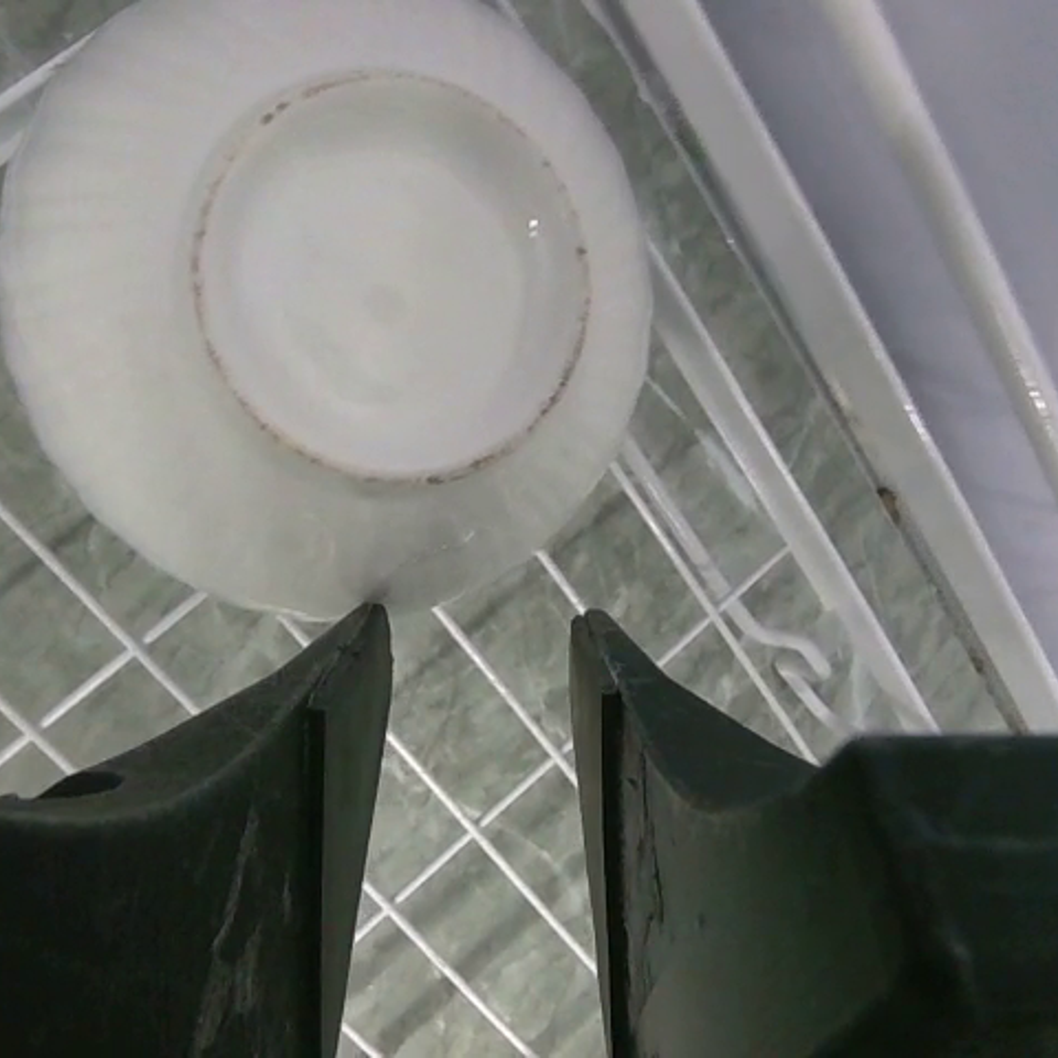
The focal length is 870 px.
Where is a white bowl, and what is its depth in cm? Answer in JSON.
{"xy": [327, 307], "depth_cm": 14.1}
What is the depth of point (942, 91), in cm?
21.7
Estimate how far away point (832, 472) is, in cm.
27.0
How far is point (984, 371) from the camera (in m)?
0.270
